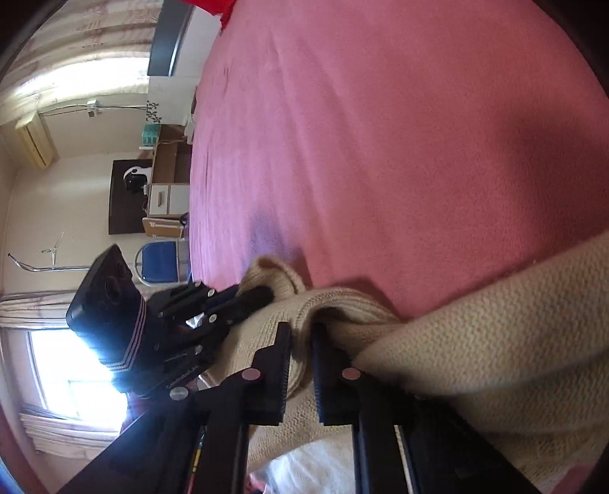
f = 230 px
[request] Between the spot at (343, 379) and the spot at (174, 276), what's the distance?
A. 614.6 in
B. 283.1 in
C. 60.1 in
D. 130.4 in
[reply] C.
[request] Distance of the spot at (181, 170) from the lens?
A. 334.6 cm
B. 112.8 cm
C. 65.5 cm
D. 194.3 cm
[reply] D.
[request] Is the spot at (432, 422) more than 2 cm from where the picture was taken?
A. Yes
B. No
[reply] A.
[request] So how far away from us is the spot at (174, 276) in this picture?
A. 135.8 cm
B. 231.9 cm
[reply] A.
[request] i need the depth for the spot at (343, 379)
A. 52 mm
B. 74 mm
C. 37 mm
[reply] B.
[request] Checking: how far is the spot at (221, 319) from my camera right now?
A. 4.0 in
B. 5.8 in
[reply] B.
